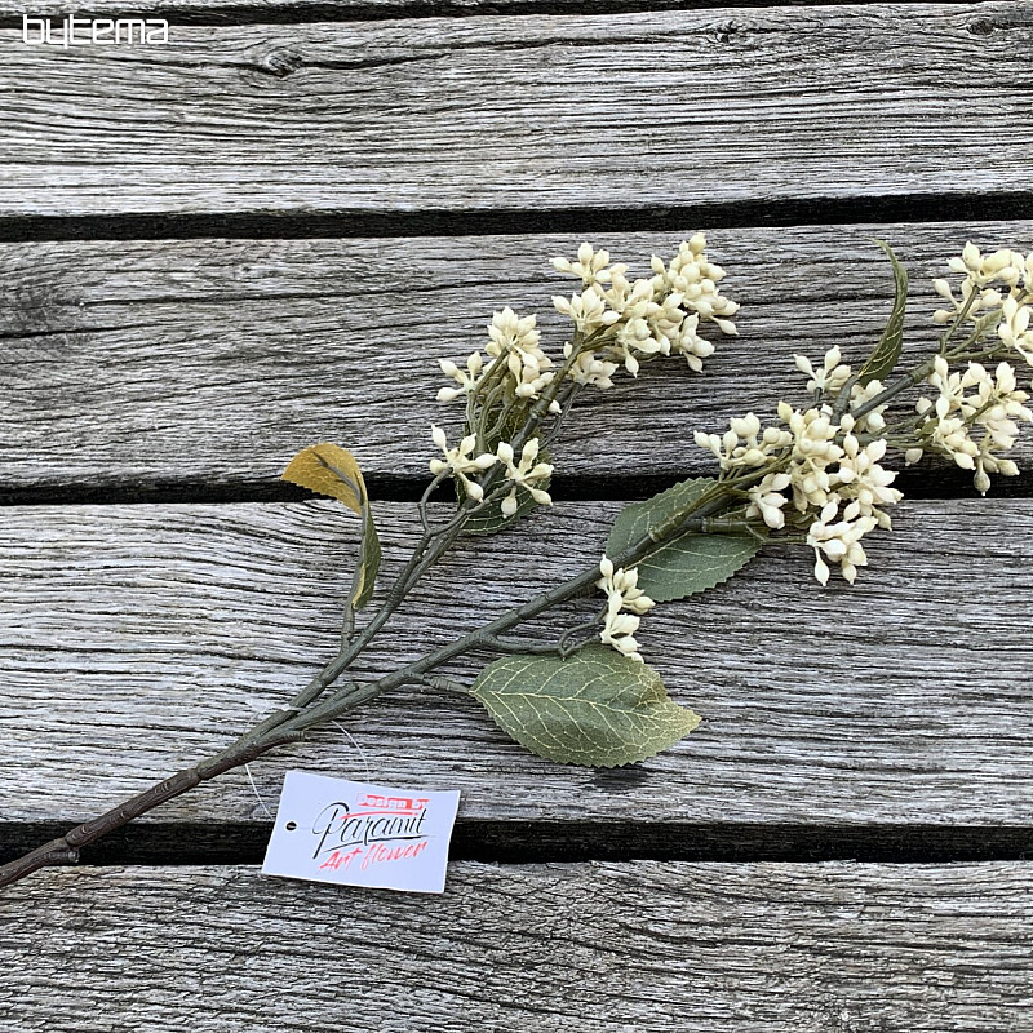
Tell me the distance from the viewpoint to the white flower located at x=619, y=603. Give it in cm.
~45.1 centimetres.

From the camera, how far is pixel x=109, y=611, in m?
~0.510 metres.

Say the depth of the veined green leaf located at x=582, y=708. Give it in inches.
~17.7 inches.

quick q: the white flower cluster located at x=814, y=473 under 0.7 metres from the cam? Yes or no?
Yes.

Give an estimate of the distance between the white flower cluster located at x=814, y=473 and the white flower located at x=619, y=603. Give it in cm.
~7.2 centimetres.

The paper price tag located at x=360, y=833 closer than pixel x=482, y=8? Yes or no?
Yes.

